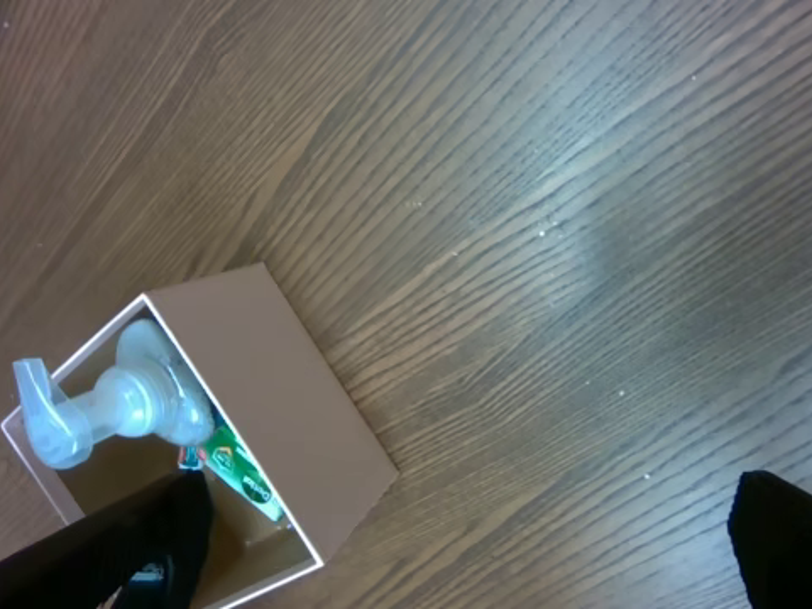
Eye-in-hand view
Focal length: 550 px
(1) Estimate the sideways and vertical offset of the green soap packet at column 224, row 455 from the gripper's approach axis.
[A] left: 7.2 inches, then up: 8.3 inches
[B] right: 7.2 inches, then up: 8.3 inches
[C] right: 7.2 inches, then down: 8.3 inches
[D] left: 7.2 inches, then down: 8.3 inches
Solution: [D] left: 7.2 inches, then down: 8.3 inches
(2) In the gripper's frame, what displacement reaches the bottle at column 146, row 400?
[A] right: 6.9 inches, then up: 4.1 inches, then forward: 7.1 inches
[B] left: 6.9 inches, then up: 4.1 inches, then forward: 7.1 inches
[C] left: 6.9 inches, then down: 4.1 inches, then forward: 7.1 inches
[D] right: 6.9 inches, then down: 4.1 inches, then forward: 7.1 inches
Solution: [C] left: 6.9 inches, then down: 4.1 inches, then forward: 7.1 inches
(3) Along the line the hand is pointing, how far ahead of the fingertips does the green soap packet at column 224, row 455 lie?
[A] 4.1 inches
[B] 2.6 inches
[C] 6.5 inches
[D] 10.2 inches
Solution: [D] 10.2 inches
